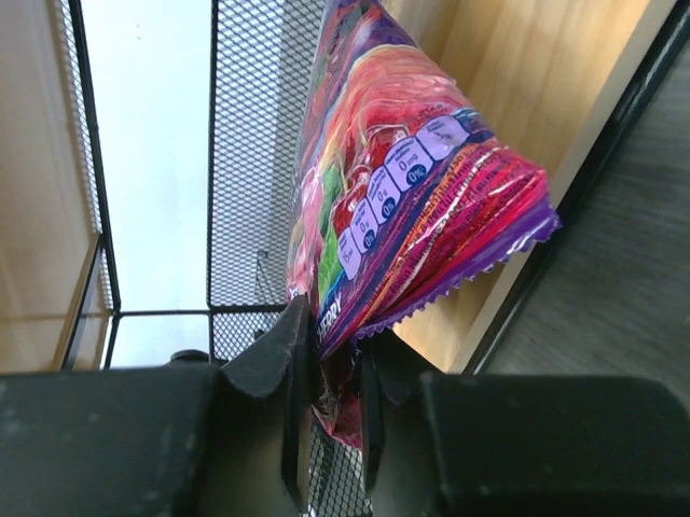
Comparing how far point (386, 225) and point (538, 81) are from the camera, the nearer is point (386, 225).
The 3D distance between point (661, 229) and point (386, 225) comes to 2.8 in.
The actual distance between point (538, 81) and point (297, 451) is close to 4.5 in.
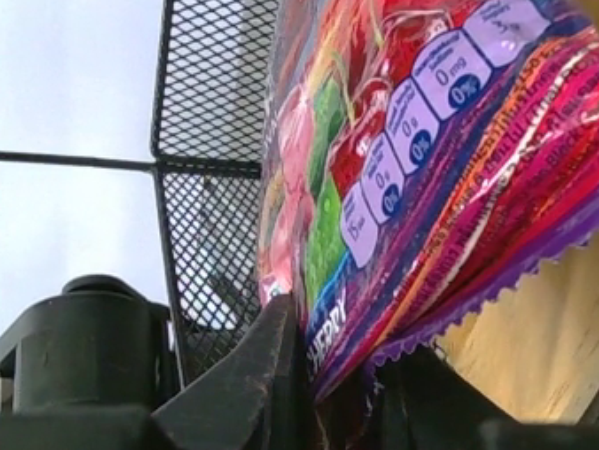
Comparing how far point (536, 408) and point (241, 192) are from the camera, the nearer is point (536, 408).
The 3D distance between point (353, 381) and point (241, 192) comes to 6.9 in.
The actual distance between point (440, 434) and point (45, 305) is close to 11.3 in.
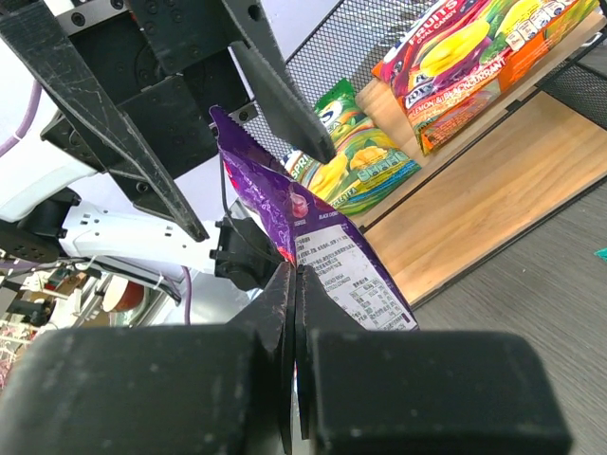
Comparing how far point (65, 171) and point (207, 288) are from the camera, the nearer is point (65, 171).
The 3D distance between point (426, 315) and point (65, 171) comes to 15.8 in.
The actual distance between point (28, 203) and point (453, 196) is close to 18.9 in.
